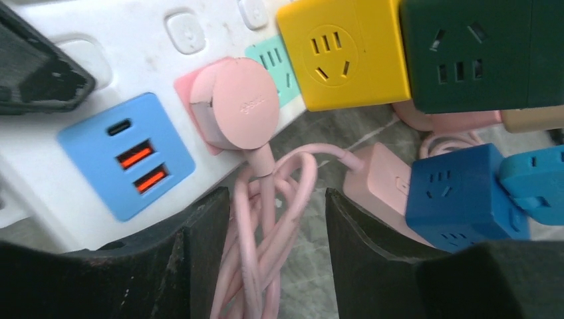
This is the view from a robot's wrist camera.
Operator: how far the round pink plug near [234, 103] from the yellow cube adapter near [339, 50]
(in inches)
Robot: 2.4 in
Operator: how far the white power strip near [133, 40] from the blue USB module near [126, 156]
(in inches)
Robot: 1.6 in
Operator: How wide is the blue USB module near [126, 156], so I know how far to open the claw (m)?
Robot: 0.034 m
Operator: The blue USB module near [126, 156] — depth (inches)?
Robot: 3.8 in
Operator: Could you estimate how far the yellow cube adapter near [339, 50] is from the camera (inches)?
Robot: 5.5 in
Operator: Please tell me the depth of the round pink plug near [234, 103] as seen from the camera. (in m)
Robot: 0.112 m
